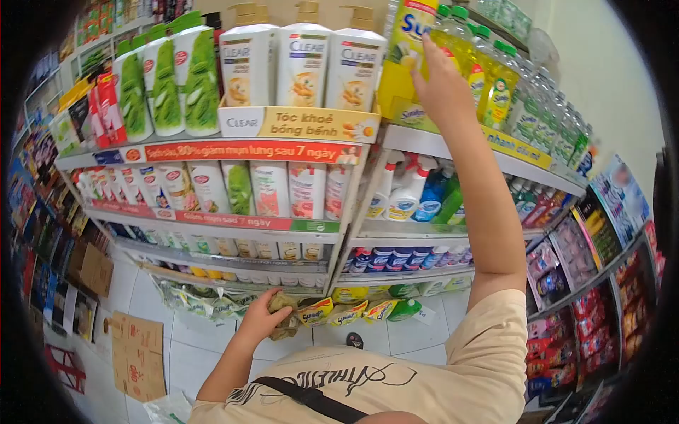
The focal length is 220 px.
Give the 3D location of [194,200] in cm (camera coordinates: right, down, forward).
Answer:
(-43.0, -0.3, 53.4)

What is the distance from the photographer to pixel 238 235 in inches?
26.00

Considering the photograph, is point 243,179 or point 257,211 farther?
point 257,211

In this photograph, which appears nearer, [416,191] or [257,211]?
[257,211]

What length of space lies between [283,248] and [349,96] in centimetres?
61.5

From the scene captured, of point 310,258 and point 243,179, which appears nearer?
point 243,179

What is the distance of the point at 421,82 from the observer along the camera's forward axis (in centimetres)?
25.5

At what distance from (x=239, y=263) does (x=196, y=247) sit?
0.194 metres

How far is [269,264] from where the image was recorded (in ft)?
2.660

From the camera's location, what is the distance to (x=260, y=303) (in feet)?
1.219

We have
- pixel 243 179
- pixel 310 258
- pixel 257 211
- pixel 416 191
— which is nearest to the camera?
pixel 243 179

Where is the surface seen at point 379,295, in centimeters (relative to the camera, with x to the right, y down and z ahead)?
(25.6, 63.1, 134.7)

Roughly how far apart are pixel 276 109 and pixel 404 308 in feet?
4.389

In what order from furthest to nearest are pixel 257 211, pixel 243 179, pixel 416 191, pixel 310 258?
pixel 310 258 → pixel 416 191 → pixel 257 211 → pixel 243 179

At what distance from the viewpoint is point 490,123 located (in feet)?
1.327

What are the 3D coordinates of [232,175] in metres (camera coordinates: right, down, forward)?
(-0.252, -0.061, 0.459)

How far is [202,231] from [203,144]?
46.7cm

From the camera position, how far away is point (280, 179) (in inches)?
20.09

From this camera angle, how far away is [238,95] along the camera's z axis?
29.7 cm

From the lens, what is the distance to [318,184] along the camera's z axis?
0.522 metres

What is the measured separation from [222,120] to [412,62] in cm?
34.2

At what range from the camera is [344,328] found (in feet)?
4.206

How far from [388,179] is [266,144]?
1.157ft
